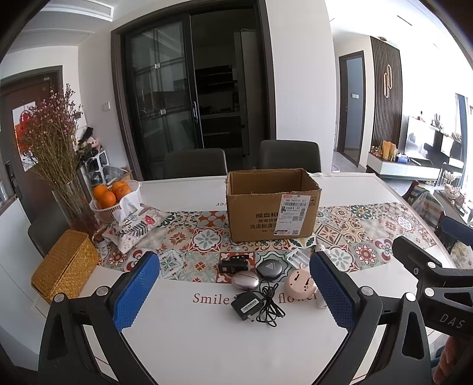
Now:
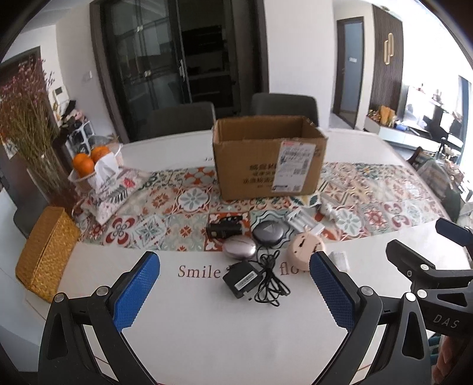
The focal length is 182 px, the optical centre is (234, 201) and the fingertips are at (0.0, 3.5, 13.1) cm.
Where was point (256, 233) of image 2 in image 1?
[260, 270]
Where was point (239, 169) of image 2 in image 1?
[247, 216]
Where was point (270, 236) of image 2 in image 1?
[270, 272]
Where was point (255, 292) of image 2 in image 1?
[257, 315]
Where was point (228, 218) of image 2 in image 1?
[237, 257]
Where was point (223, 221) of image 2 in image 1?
[232, 259]
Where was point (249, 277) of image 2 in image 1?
[253, 303]
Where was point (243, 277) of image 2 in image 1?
[247, 303]
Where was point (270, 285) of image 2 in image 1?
[269, 309]
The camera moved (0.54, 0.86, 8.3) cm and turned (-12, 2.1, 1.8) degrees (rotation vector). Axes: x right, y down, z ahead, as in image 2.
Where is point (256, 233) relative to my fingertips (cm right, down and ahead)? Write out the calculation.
Match in image 1: (260, 270)
Lens distortion: small
With the camera's turn undone = (260, 270) rotated by (12, -2.1, -1.8) degrees = (253, 228)
Parallax in y = 228 − 233 = -5 px, too small to triangulate
Estimated depth ≈ 34.1 cm
Right of the camera ≈ 4.2 cm
Down from the camera ≈ 6.2 cm
Offset = (right, down, depth) − fingertips = (4.2, 6.2, 34.1) − (0.0, 3.5, 13.1) = (4.2, 2.7, 21.0) cm
Between the fingers? no
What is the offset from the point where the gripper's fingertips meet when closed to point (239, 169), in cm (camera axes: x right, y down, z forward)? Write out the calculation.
Match in image 1: (247, 216)
Lens distortion: small
With the camera's turn undone = (247, 216) rotated by (12, -2.1, -1.8) degrees = (240, 177)
Parallax in y = 177 − 169 = 8 px, too small to triangulate
Estimated depth ≈ 37.7 cm
Right of the camera = (x − centre x) × depth ÷ focal length = (239 − 234) × 37.7 ÷ 182 = 1.0 cm
Down from the camera = (y − centre y) × depth ÷ focal length = (169 − 201) × 37.7 ÷ 182 = -6.6 cm
Offset = (right, down, depth) − fingertips = (1.0, -6.6, 37.7) − (0.0, 3.5, 13.1) = (1.0, -10.1, 24.6) cm
Between the fingers? no
